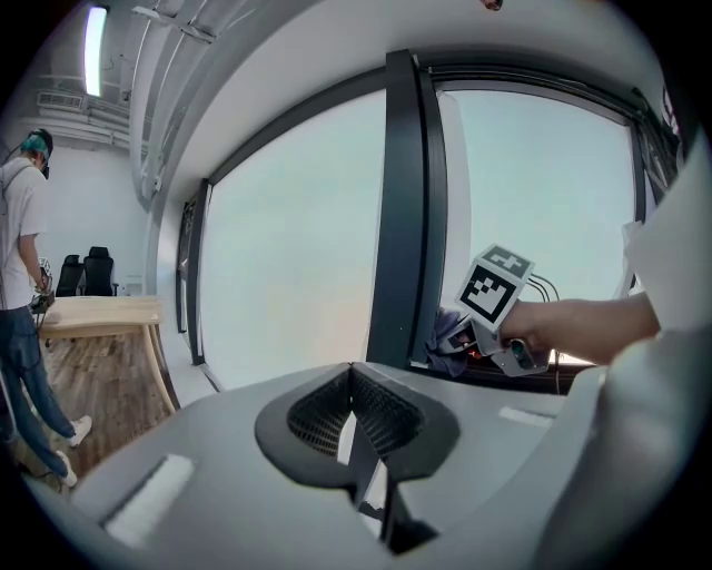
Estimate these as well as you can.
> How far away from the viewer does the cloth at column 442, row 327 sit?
Close to 26.2 cm.
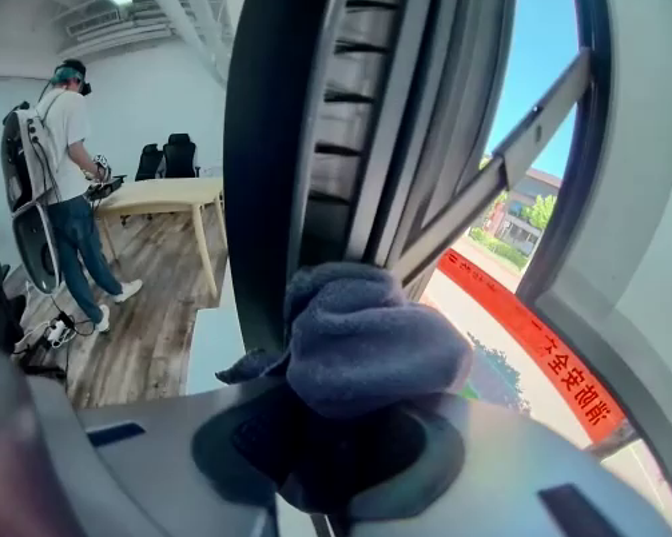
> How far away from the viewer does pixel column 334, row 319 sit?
Close to 8.5 cm.
